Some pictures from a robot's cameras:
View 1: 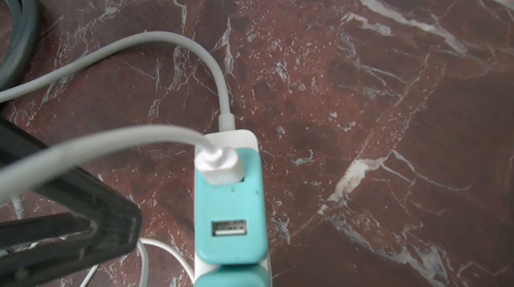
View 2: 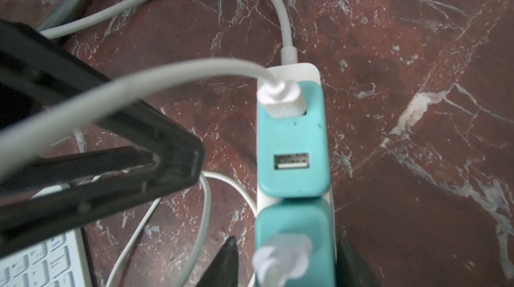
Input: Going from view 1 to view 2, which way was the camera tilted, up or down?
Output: down
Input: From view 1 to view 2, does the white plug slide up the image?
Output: yes
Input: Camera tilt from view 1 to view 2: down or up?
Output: down
